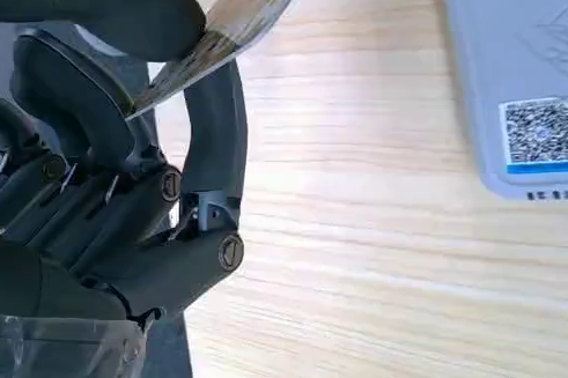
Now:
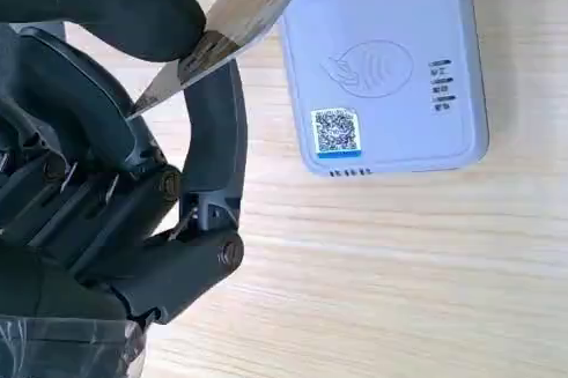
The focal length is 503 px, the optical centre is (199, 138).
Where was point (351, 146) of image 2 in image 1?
[567, 155]
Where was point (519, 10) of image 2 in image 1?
out of view
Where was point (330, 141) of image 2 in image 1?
[530, 148]
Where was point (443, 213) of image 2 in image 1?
out of view
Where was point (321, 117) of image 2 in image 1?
[515, 112]
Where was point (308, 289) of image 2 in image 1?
[474, 353]
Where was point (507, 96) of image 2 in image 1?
out of view
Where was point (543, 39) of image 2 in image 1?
out of view
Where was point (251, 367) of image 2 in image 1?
out of view
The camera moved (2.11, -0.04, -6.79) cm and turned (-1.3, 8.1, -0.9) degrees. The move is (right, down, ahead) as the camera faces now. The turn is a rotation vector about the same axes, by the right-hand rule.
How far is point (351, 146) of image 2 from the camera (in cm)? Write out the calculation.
Same point in image 1: (567, 155)
Lens distortion: small
Corrected for the turn = (567, 155) rotated by (1.3, -8.1, 0.9) degrees = (467, 147)
Parallax in x = 467 - 351 = 116 px
Pixels from centre = 467 - 199 = 268 px
Depth = (focal length * move right - pixels from centre * move ahead) / parallax = (503 * 2.11 - 268 * (-6.79)) / 116 = (1061.33 - (-1819.72)) / 116 = 2881.05 / 116 = 24.8 cm
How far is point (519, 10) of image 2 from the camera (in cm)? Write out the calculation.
Same point in image 1: out of view, so can't triangulate
Depth by eye ≈ 21.3 cm
